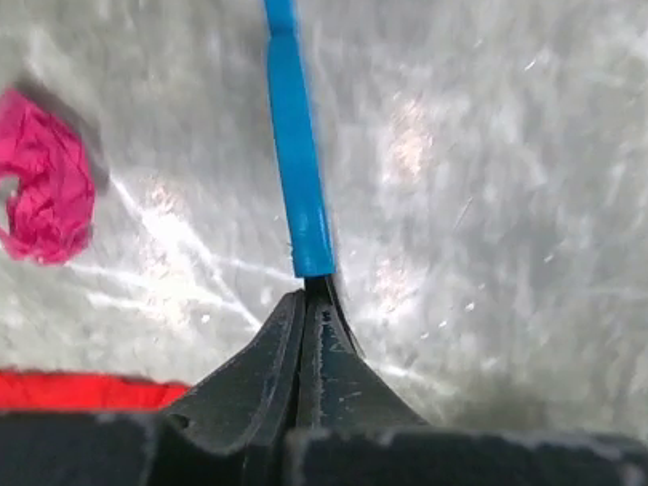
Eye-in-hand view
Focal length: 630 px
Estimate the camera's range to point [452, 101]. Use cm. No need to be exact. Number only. 27
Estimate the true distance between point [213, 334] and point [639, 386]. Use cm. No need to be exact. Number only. 23
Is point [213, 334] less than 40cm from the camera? yep
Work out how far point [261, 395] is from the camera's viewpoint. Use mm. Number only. 89
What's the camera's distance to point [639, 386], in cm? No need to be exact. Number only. 33
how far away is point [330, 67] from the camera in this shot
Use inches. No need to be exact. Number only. 10
